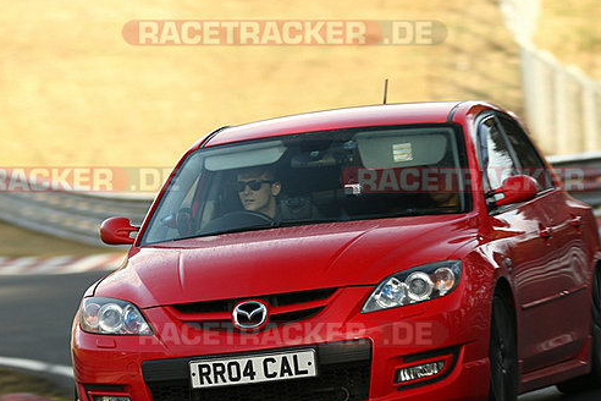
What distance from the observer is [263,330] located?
15.1 metres

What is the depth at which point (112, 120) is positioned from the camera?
7611 centimetres

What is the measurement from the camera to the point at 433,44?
261 ft

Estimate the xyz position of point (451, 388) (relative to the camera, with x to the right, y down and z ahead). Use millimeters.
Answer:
(632, 785, 15220)

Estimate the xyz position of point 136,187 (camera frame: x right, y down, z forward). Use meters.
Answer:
(-2.96, -0.23, 65.49)

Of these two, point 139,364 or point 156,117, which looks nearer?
point 139,364

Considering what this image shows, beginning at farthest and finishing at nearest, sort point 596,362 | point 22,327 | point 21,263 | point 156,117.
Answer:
point 156,117
point 21,263
point 22,327
point 596,362

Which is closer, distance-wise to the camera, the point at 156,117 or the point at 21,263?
the point at 21,263

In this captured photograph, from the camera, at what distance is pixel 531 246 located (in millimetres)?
17365

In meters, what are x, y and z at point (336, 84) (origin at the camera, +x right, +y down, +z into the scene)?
(0.76, -2.43, 76.58)

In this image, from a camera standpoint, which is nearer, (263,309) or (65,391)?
(263,309)

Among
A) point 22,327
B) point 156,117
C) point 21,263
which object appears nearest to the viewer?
point 22,327

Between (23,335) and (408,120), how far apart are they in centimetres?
1396

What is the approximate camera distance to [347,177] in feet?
56.7

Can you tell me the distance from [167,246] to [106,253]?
31897 mm

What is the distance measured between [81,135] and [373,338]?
59.0 meters

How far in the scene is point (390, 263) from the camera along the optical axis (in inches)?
606

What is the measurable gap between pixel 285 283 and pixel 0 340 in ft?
52.5

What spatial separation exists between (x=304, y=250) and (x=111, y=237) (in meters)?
2.72

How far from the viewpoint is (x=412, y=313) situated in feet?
49.7

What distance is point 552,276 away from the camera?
17741 mm

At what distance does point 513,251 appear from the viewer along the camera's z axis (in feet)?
55.0

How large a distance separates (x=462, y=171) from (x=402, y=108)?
130cm
